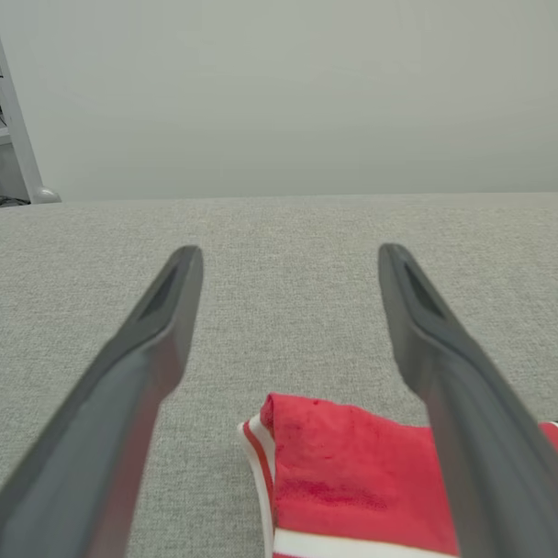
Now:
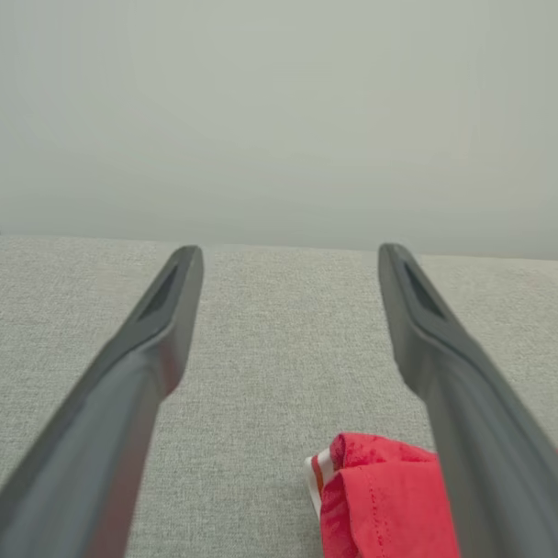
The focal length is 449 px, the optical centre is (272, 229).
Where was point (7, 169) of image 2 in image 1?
[61, 138]
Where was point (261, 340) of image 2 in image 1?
[340, 293]
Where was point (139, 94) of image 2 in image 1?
[183, 46]
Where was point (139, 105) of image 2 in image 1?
[183, 58]
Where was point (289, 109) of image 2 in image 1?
[342, 47]
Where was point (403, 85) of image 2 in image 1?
[469, 7]
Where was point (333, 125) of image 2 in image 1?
[391, 59]
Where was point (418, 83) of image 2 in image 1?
[487, 2]
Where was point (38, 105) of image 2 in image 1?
[83, 69]
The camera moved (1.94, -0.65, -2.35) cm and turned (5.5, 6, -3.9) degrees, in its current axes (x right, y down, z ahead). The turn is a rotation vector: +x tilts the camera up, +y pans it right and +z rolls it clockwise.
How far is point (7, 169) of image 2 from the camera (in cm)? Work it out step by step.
Match in image 1: (61, 138)
Lens distortion: small
Corrected for the turn = (61, 138) rotated by (-5.5, -6, 3.9) degrees = (10, 162)
Disparity in y = 162 − 169 = -7 px, too small to triangulate
Depth ≈ 68.3 cm
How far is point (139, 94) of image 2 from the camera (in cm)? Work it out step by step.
Match in image 1: (183, 46)
Lens distortion: small
Corrected for the turn = (183, 46) rotated by (-5.5, -6, 3.9) degrees = (148, 84)
Disparity in y = 84 − 94 = -10 px
Pixels from centre = 84 − 229 = -145 px
Depth = (focal length × move down − pixels from centre × move ahead) ÷ disparity = (449 × (-0.65) − (-145) × (-2.35)) ÷ (-10) = (-291.85 − 340.75) ÷ (-10) = -632.6 ÷ (-10) = 63.3 cm
